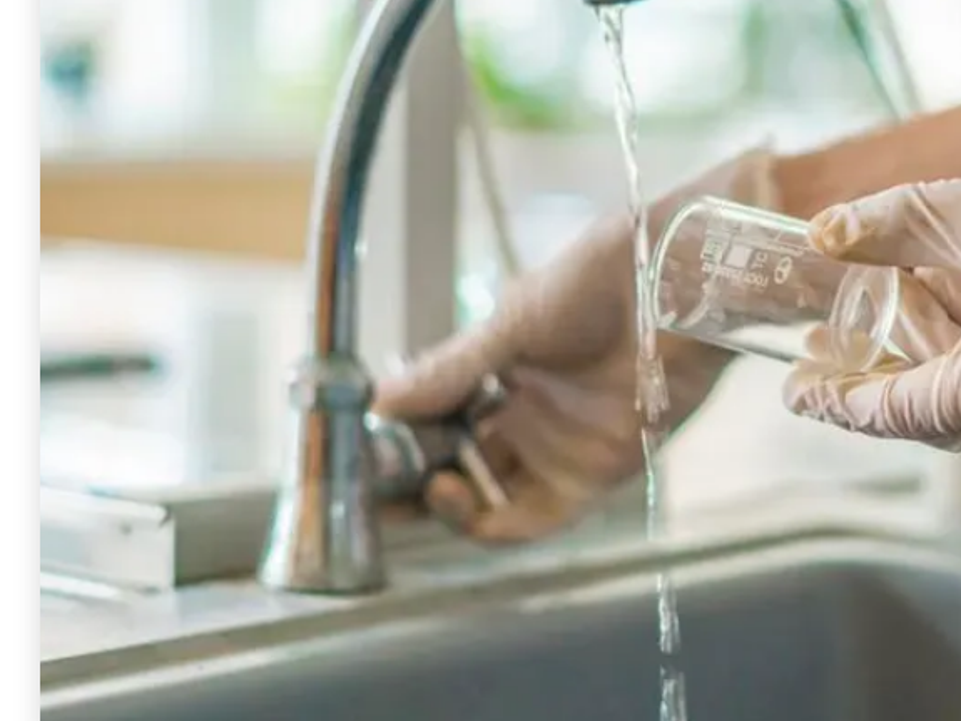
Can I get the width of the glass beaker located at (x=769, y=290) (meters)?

0.044 meters

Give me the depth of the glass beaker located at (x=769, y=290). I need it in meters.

0.914 meters

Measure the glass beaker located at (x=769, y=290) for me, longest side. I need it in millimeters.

78 millimeters

